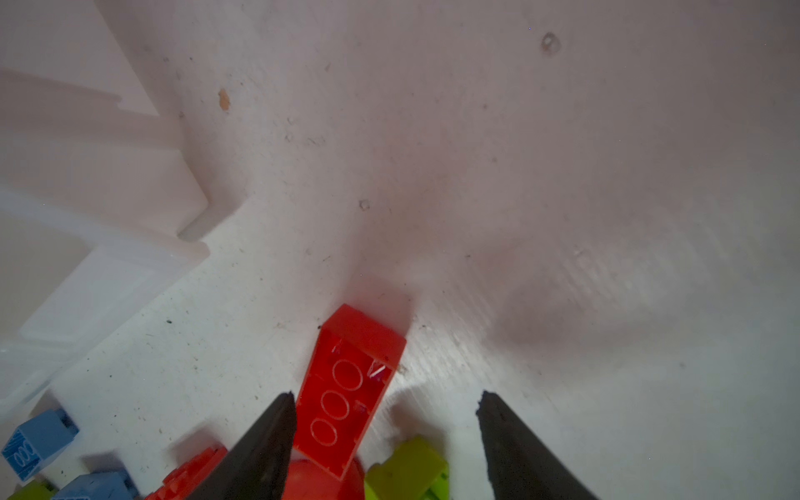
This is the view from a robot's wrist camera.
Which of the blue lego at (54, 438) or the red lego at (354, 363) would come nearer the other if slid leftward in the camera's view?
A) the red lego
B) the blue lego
A
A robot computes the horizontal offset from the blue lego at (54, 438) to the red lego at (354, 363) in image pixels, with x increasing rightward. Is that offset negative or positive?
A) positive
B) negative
A
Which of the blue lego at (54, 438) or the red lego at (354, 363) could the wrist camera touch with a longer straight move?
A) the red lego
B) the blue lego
B
